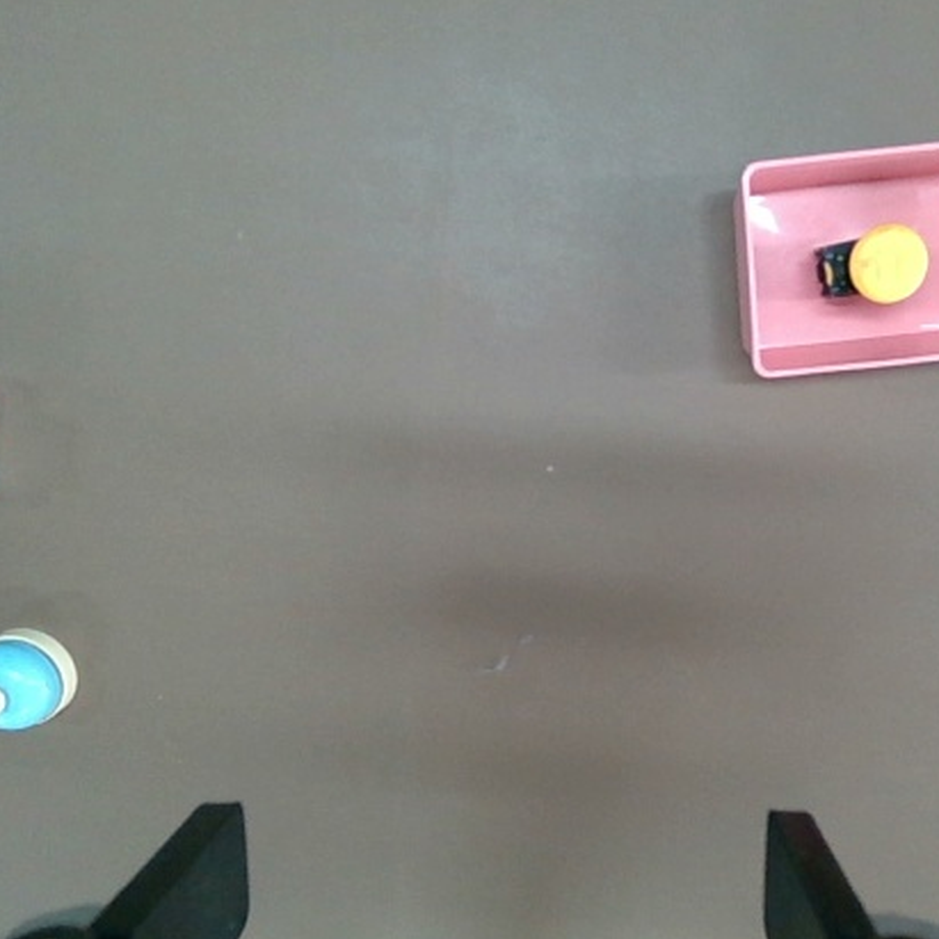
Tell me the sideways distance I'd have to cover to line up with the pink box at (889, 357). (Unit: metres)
0.187 m right, more or less.
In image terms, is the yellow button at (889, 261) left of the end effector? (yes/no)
no
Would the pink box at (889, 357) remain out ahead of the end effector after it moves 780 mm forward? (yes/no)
no
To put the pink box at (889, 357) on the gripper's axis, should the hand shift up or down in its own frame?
Move up.
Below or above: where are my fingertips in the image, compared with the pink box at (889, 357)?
In the image, the fingertips are below the pink box at (889, 357).
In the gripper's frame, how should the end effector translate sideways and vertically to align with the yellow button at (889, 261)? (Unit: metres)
It's 0.174 m right and 0.152 m up.
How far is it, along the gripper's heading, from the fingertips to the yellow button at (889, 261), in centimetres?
About 30.0 cm.
